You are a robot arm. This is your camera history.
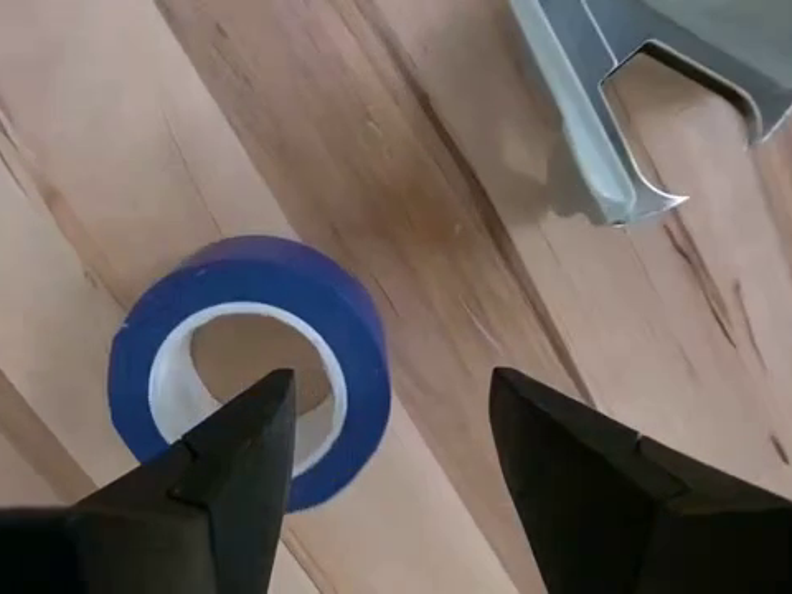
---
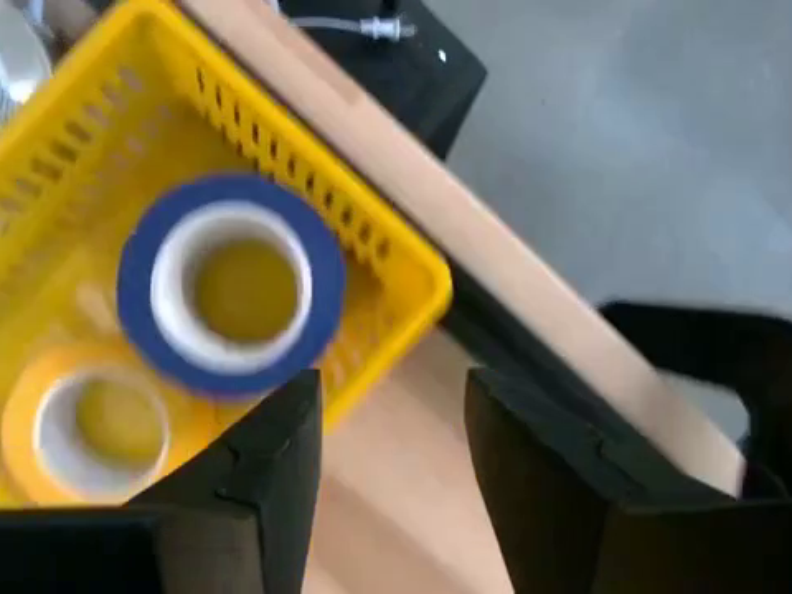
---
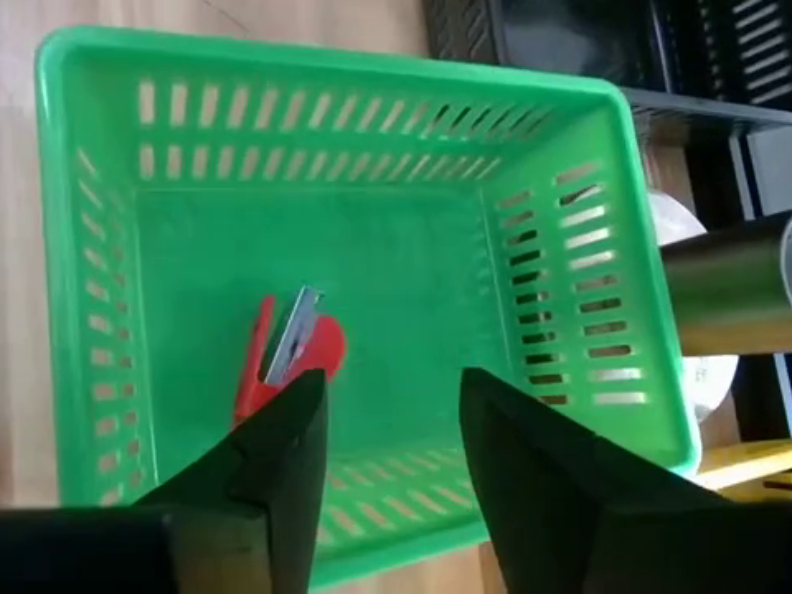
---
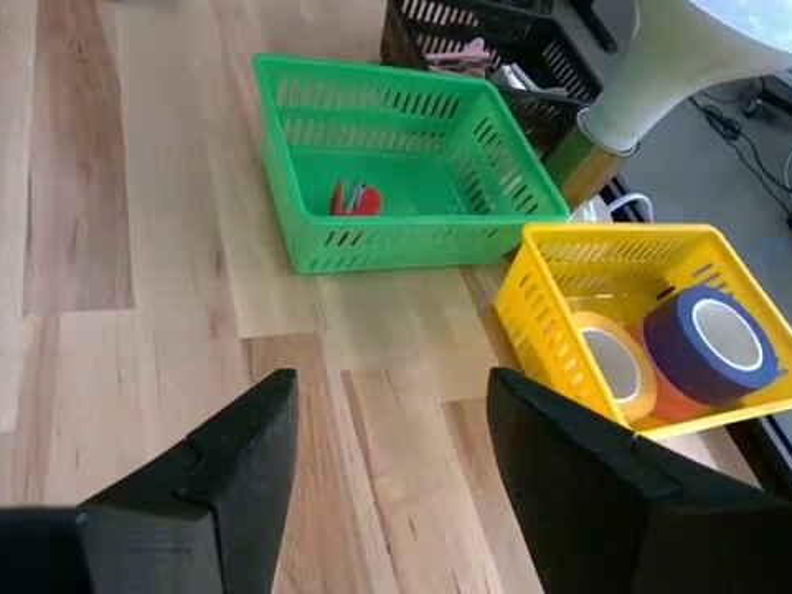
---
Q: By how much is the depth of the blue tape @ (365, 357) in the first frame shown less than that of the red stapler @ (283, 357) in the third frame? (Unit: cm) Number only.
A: 3.8
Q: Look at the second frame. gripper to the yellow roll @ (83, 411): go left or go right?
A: left
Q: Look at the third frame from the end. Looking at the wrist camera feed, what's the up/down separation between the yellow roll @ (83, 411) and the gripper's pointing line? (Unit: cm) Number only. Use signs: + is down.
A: +4.6
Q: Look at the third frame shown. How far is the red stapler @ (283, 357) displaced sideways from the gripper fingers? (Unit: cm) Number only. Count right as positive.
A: -2.9
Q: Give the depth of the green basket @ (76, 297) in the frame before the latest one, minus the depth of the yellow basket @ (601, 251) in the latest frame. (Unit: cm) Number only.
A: -20.3
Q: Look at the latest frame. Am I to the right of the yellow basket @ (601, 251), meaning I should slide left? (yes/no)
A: No
